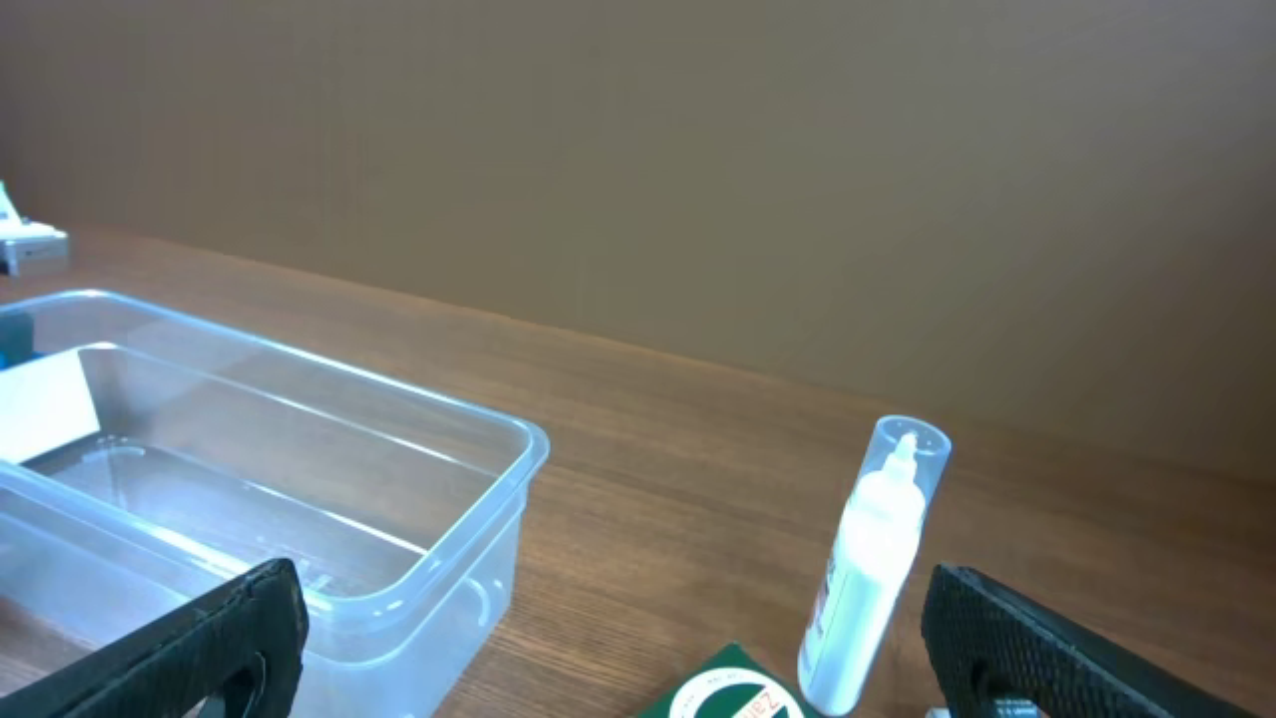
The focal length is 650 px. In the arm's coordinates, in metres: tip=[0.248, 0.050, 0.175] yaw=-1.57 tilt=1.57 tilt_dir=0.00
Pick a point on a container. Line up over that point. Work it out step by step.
Container: at (210, 451)
Where the gripper would land: below the picture
Offset right in the picture: about -0.242 m
Offset up in the picture: about 0.263 m
Picture right, in the arm's axes = (cos(yaw), sin(yaw)) = (cos(-1.57), sin(-1.57)) = (0.001, -1.000)
Picture up, in the arm's axes = (-sin(yaw), cos(yaw)) = (1.000, 0.001)
Move = offset right * picture right + offset up * picture up = -0.242 * (0.001, -1.000) + 0.263 * (1.000, 0.001) = (0.263, 0.242) m
Target = tip + move = (0.248, 0.050) + (0.263, 0.242) = (0.511, 0.292) m
Length of the move = sqrt(0.263^2 + 0.242^2) = 0.357 m
Already lined up (within 0.02 m)? 0.357 >= 0.02, so no
